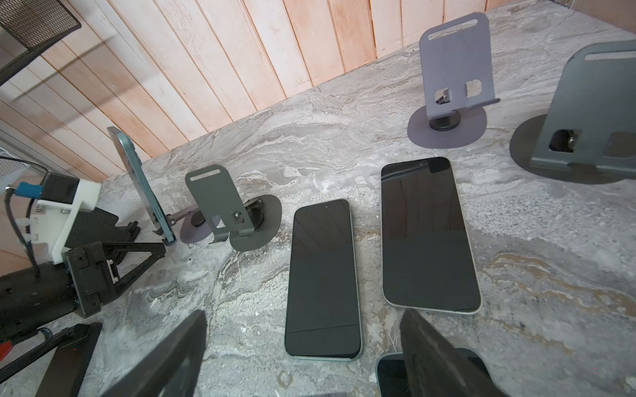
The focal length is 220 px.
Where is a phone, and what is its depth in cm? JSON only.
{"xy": [323, 331], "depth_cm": 19.5}
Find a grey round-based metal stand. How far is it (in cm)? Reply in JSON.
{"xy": [248, 243], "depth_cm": 29.4}
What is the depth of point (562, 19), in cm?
29.7
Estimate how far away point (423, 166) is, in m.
0.243
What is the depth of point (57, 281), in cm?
22.0
